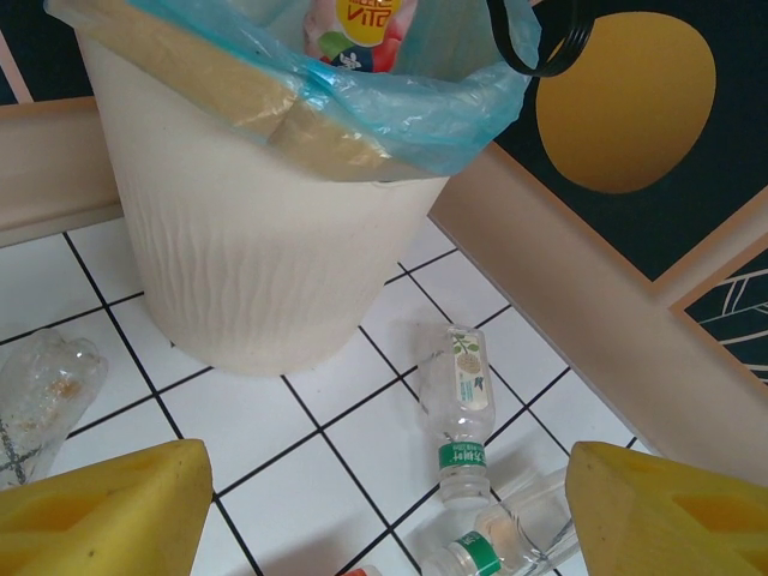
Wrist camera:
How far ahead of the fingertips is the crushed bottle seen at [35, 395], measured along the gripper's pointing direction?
~0.220 m
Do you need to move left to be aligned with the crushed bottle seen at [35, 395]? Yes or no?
Yes
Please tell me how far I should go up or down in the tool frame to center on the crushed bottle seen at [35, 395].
0.163 m down
